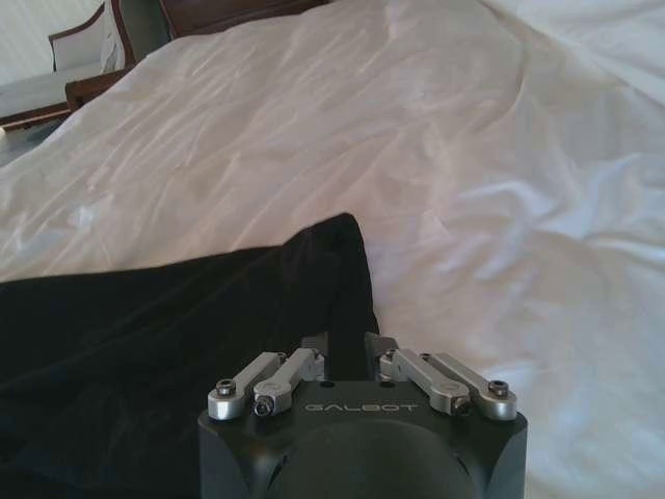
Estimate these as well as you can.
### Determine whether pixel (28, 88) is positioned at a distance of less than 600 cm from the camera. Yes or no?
Yes.

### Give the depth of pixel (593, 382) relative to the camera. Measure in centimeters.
26.8 cm.

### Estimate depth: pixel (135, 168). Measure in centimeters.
69.5 cm.

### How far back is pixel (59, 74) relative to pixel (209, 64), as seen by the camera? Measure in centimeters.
212.2 cm.

